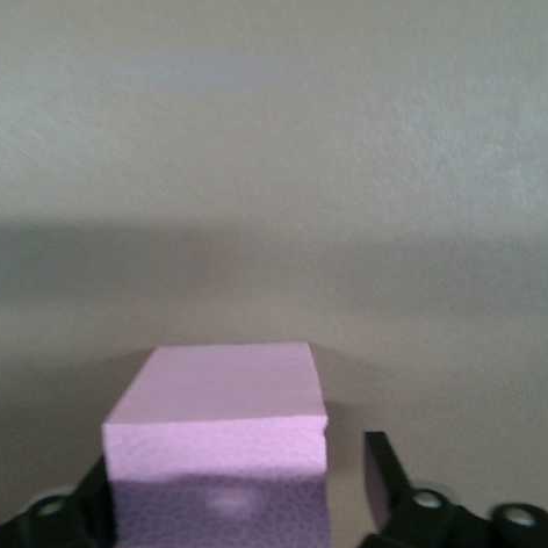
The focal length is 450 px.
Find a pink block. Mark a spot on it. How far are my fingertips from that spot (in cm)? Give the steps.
Where the fingertips would meet: at (253, 444), depth ≈ 16.4 cm
Pink block: at (216, 447), depth ≈ 11.3 cm
Forward = object depth − fingertip depth = 11.3 − 16.4 = -5.1 cm
Right of the fingertips ≈ -0.6 cm
Down from the fingertips ≈ -1.8 cm
Total distance = √(forward² + right² + down²) = √((-5.1)² + (-0.6)² + (-1.8)²) = 5.4 cm
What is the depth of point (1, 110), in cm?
15.7
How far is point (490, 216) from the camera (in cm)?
16.7
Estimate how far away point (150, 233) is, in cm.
16.6
